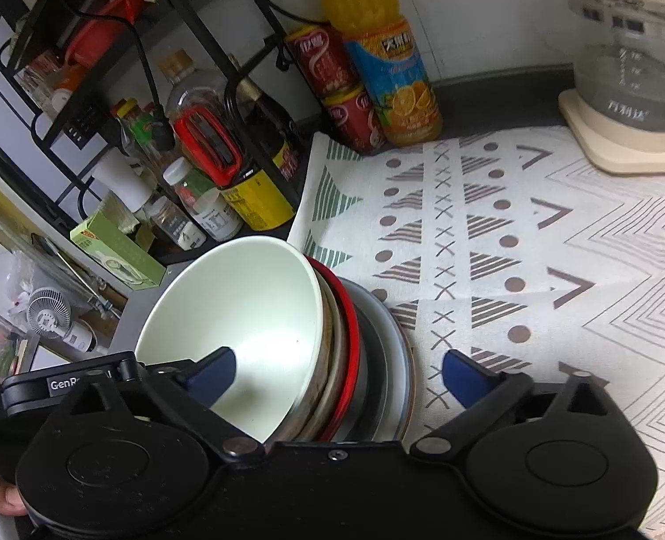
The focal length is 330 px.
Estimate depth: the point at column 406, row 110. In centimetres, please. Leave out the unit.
34.6
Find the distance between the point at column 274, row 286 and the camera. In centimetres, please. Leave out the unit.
18.8
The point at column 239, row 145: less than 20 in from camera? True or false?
true
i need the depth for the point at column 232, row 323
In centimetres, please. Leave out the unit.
20.7
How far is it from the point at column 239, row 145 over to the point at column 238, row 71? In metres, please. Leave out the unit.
0.080
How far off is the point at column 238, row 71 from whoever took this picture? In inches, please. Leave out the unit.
10.5
